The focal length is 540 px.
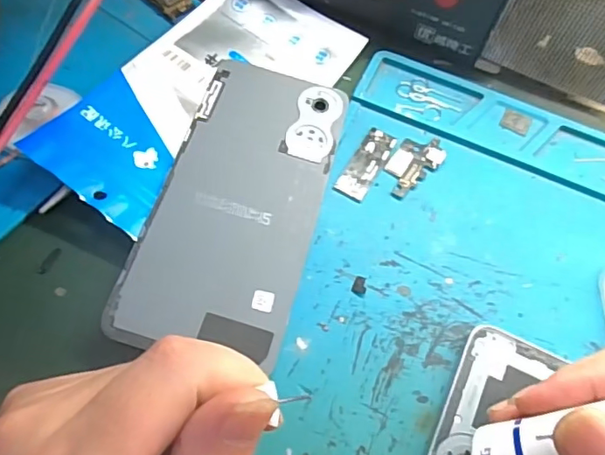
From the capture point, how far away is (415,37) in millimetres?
305

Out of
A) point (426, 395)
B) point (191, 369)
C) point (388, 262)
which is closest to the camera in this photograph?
point (191, 369)

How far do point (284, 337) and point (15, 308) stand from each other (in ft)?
0.379

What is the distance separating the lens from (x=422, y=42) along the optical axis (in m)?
0.308

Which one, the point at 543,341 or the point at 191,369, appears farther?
the point at 543,341

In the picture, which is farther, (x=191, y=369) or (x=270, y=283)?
(x=270, y=283)

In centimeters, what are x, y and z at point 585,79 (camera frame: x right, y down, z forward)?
(15.1, -7.9, 29.0)

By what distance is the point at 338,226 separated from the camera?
0.257 m

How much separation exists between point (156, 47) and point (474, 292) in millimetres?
202

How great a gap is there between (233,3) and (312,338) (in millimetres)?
198

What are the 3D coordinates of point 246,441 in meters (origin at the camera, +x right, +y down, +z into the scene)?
(-0.015, 0.056, 0.142)

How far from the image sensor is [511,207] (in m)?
0.269

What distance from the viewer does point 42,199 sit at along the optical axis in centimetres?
25.2

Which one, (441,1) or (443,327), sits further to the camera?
(441,1)

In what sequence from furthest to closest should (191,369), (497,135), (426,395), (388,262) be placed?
1. (497,135)
2. (388,262)
3. (426,395)
4. (191,369)

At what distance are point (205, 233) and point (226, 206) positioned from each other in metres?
0.017

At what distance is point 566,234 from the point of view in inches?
10.43

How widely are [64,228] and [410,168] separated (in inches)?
6.62

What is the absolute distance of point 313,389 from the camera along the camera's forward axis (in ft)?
0.727

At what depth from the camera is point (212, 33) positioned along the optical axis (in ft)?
0.980

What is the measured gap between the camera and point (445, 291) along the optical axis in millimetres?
246

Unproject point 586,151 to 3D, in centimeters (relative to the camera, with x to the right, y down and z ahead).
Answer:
(15.2, -4.1, 29.1)

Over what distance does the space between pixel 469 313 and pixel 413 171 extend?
76 millimetres
